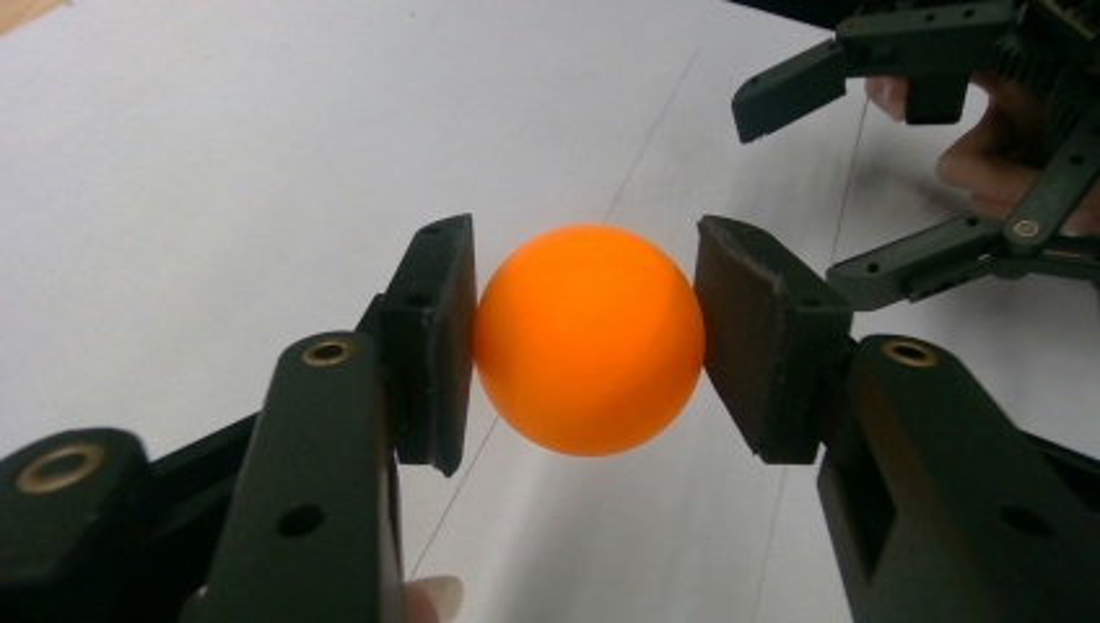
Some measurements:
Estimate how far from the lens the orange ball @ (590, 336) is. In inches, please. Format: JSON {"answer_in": 3.8}
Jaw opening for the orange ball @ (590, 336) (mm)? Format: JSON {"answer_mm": 43}
